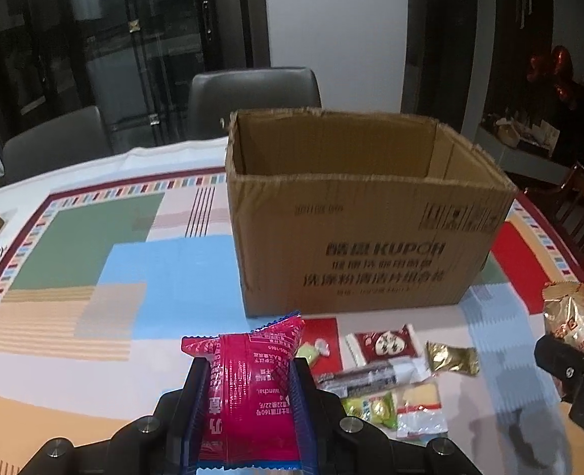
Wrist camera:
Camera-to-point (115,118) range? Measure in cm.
Roughly 133.9 centimetres from the viewpoint.
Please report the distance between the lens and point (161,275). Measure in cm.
It's roughly 32.7 centimetres from the lens.
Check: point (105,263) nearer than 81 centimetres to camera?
yep
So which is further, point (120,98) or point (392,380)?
I'd go with point (120,98).
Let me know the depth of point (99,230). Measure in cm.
About 39.8 centimetres from the camera.
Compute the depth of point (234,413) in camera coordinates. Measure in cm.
Roughly 8.4 centimetres.
